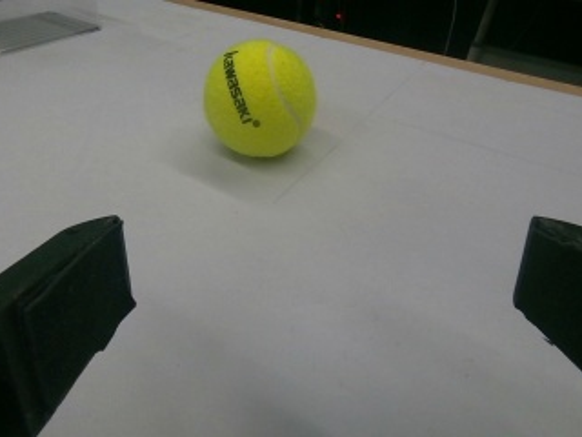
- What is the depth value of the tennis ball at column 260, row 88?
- ~199 mm
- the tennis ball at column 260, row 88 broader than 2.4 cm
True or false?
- true
